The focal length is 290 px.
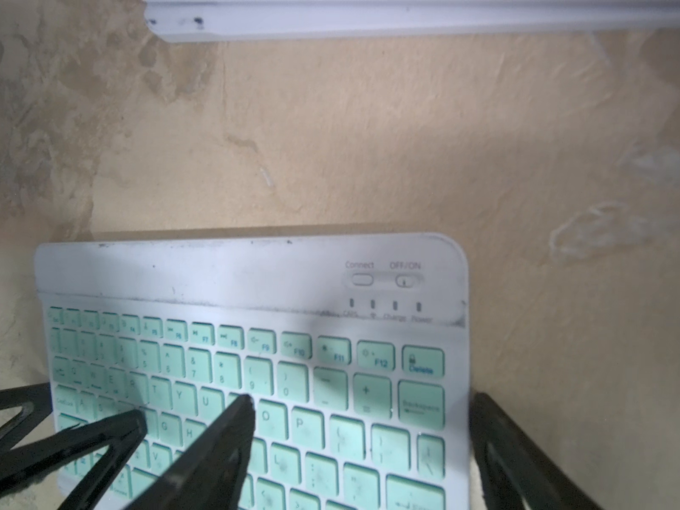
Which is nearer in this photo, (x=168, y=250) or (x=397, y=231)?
(x=397, y=231)

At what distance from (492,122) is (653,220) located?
0.05 m

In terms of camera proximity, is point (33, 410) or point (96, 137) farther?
point (33, 410)

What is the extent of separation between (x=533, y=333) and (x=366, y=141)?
83 millimetres

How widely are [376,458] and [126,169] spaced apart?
0.18m

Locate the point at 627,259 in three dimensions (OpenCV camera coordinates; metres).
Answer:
(0.083, 0.001, 0.076)

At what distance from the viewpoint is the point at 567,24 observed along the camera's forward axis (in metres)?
0.08

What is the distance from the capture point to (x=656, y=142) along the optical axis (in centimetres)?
7.1

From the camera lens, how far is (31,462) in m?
0.12

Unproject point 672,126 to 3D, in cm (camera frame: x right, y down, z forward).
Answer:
(8.9, -3.2, 6.9)

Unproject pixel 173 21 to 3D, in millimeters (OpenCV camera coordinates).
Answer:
(-72, -95, 130)

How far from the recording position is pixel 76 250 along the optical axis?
17.8 centimetres

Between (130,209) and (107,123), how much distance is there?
46 millimetres

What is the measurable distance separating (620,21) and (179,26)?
0.523 feet

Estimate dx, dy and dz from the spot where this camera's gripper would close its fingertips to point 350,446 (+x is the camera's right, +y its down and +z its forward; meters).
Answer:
(-0.004, 0.019, 0.016)

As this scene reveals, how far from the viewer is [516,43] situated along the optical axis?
0.271ft

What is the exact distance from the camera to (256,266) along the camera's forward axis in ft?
0.41

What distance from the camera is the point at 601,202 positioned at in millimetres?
77

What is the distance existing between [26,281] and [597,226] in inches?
12.36

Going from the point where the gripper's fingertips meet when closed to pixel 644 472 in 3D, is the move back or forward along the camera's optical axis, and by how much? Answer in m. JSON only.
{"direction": "back", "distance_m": 0.017}

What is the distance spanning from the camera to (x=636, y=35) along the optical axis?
0.07 metres

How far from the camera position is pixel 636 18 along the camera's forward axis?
6.9 centimetres

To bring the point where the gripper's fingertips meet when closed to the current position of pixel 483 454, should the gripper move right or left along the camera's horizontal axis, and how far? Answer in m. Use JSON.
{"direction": "right", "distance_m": 0.036}

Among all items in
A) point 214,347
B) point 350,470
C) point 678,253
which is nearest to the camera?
point 678,253

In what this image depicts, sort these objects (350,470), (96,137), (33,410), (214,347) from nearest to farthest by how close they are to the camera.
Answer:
(350,470) < (214,347) < (96,137) < (33,410)

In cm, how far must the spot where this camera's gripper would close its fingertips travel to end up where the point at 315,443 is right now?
3.6

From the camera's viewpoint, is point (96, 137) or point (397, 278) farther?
point (96, 137)
